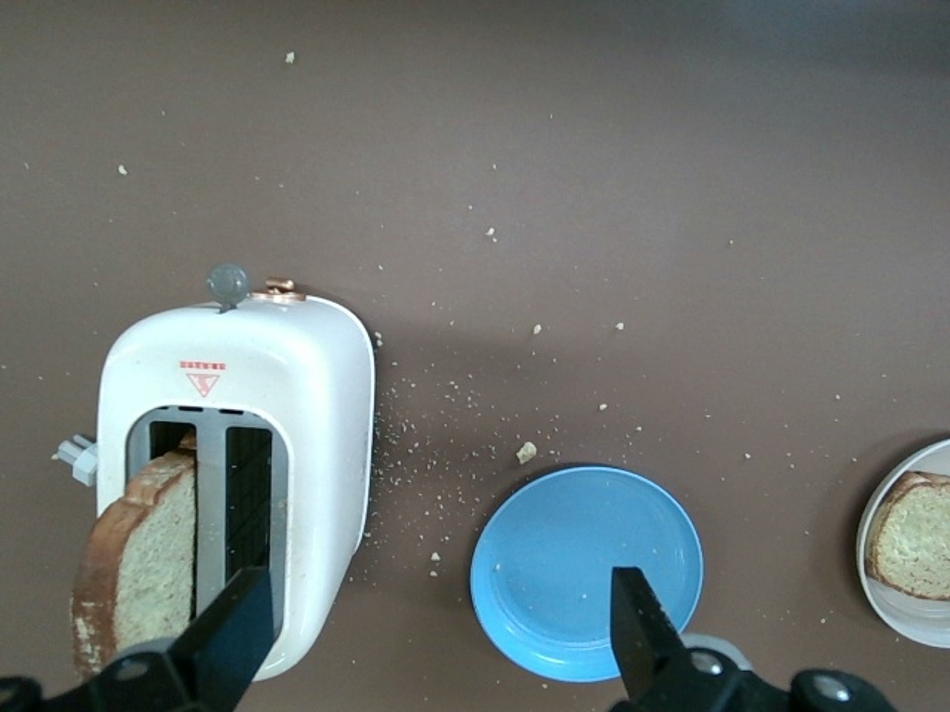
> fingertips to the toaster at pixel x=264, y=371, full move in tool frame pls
0.106m left; 0.045m up; 0.149m forward
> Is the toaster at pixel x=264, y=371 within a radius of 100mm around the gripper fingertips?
no
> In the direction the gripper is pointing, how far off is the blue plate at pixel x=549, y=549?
about 0.325m
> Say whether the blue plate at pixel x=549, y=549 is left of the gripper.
no
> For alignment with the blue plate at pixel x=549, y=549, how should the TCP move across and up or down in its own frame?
0.070m right; 0.130m down
